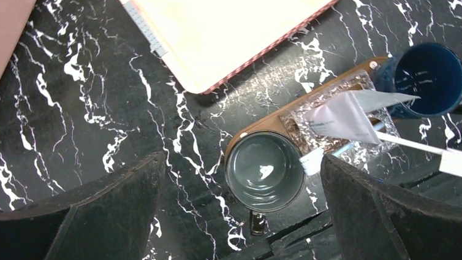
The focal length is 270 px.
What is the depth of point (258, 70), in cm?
40.8
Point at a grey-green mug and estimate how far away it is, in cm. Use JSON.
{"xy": [264, 168], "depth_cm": 37.4}
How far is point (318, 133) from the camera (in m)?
0.293
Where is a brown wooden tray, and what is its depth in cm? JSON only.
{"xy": [269, 123], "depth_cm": 38.1}
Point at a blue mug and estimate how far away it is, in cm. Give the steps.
Pixel: (423, 73)
Endpoints: (406, 52), (439, 115)
Apparent span = sqrt((439 - 406)^2 + (115 - 52)^2) = 71 px
Actual span: about 8.7 cm
Distance = focal length * actual span / apparent span = 270 * 8.7 / 71 = 33.1 cm
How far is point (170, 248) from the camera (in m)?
0.398
